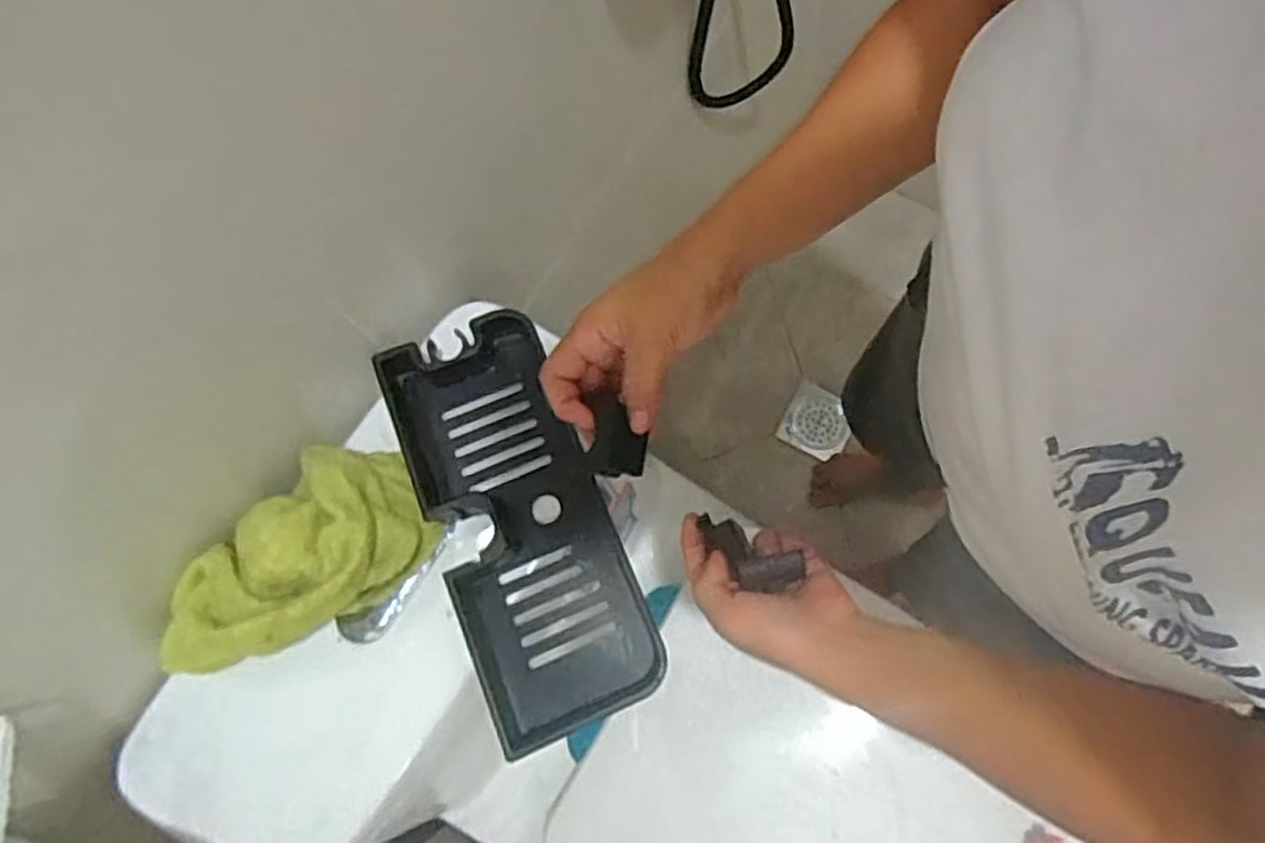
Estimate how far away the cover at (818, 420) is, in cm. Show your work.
Endpoints: (786, 407), (850, 440)
Real size ≈ 12.1 cm
Size in the image = √((850 − 786)² + (440 − 407)²) = 72 px
Focal length ≈ 810 px
Distance = focal length × real size / size in the image = 810 × 12.1 / 72 = 136.1 cm
